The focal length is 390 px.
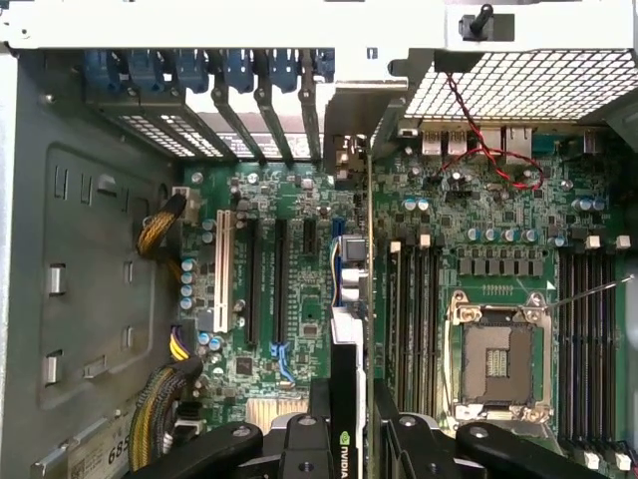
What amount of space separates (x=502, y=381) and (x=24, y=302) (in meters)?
0.287

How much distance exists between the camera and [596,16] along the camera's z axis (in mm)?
135

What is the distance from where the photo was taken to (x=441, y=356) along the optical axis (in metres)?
0.281

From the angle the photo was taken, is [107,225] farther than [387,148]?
No

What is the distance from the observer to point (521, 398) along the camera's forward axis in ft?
0.906

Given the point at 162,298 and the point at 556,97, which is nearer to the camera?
the point at 556,97

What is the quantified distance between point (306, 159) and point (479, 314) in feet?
0.548

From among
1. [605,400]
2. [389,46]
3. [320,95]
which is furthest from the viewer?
[605,400]

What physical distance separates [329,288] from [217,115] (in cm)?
14.4

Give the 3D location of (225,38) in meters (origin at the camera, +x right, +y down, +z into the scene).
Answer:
(-0.033, -0.074, 0.140)

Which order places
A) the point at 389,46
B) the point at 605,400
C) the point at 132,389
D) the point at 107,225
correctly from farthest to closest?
the point at 605,400 > the point at 132,389 > the point at 107,225 > the point at 389,46

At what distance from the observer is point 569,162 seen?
0.930 feet

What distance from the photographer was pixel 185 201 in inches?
9.81

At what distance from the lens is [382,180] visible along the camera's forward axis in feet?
0.943

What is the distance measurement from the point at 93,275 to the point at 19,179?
6.3 cm

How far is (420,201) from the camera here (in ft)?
0.913

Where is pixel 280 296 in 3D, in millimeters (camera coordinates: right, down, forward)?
(-27, 37, 280)

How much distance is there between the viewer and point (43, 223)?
0.529ft

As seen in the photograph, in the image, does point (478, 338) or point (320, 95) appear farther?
point (478, 338)

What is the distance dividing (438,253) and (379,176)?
0.070m

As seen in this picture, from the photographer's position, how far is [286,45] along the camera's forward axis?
0.457 feet

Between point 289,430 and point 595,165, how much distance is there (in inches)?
11.76

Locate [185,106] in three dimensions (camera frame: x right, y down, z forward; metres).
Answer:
(-0.063, -0.066, 0.187)
